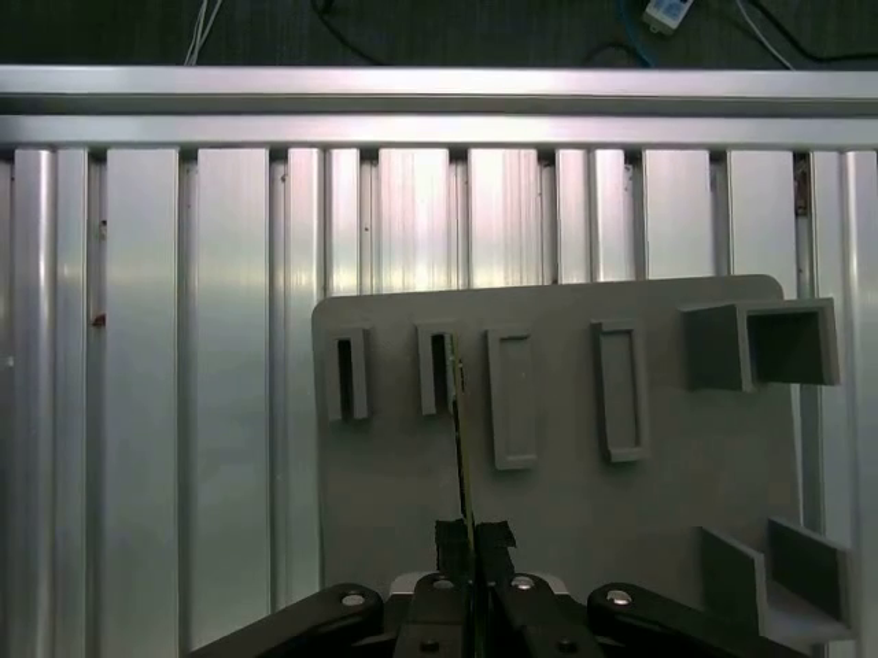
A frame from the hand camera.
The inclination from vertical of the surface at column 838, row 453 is 90 degrees.
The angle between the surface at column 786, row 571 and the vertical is 7 degrees.
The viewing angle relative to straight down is 3 degrees.
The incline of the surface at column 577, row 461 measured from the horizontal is 0 degrees.
